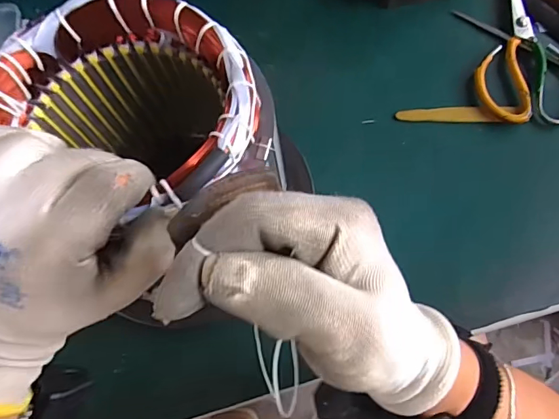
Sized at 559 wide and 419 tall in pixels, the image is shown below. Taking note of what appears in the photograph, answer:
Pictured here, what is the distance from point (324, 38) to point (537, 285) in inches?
12.57

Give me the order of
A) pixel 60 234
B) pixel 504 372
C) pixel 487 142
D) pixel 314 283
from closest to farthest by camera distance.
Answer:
1. pixel 314 283
2. pixel 60 234
3. pixel 504 372
4. pixel 487 142

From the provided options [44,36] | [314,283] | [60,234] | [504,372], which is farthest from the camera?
[44,36]

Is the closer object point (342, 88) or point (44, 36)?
point (44, 36)

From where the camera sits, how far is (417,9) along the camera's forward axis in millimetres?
468

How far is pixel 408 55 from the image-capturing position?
0.451 m

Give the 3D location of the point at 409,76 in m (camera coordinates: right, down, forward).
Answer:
(0.132, -0.135, 0.440)

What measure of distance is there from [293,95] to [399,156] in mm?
120

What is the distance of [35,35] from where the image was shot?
27.1 cm

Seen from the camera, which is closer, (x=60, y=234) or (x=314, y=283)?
(x=314, y=283)

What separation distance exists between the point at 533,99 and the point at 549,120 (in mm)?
27

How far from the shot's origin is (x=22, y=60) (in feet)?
0.889

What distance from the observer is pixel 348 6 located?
0.479 metres

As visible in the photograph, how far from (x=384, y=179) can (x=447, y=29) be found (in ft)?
0.614

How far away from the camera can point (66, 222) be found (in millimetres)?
205

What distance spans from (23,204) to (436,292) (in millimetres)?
299

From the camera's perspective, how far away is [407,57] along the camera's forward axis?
450mm

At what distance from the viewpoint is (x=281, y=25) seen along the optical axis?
0.474m

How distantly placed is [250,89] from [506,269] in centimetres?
27.4

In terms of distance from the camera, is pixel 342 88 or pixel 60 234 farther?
pixel 342 88

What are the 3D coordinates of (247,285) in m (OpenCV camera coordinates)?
(-0.010, 0.025, 0.155)

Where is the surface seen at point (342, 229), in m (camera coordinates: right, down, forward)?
(0.023, 0.007, 0.163)

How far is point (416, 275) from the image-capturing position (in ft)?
1.268
